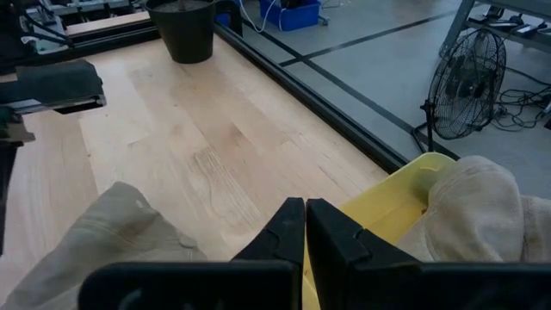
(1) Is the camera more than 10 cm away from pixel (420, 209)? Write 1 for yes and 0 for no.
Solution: 1
